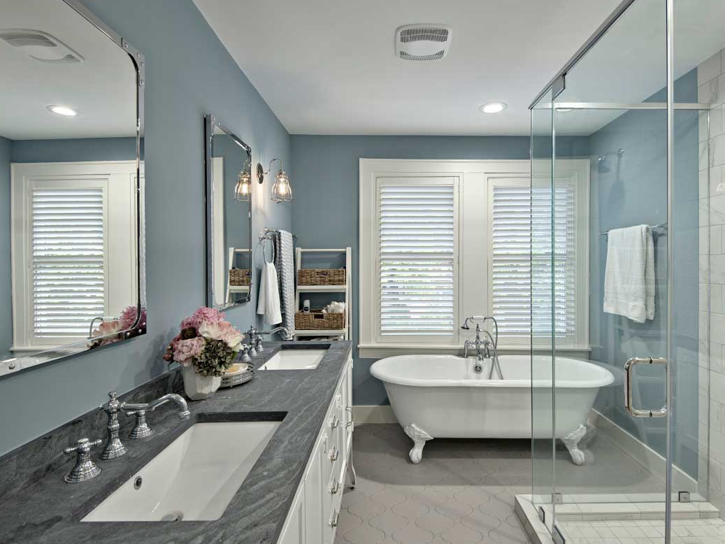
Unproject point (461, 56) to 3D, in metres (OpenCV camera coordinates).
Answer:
(0.56, -1.21, 2.41)

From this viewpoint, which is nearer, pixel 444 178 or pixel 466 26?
pixel 466 26

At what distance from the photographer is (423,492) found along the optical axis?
2.69 meters

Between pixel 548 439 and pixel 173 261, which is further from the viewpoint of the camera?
pixel 548 439

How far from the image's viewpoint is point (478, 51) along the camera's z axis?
7.68ft

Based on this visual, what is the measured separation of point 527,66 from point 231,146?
1779 mm

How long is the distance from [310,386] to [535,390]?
4.39ft

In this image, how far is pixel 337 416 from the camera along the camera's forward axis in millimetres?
2050

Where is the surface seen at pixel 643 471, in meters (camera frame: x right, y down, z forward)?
(1.00, 0.71, 1.49)

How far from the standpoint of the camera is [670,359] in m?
1.33

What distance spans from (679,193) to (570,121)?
33.0 inches

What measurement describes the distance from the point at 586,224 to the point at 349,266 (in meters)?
2.27

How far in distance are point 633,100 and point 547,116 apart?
0.73m

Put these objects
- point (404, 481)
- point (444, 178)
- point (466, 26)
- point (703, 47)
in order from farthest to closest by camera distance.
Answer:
point (444, 178), point (404, 481), point (466, 26), point (703, 47)

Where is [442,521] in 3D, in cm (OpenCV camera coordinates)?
(45, 139, 239)

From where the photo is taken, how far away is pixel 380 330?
12.9 feet

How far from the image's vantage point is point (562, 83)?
2025 millimetres

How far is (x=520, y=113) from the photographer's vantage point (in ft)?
10.9

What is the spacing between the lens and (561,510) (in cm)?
206

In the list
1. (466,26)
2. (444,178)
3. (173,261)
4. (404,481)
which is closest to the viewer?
(173,261)

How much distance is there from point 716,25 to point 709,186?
1.42 ft

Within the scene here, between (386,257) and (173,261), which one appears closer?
(173,261)

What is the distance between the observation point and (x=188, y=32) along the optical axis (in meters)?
1.88
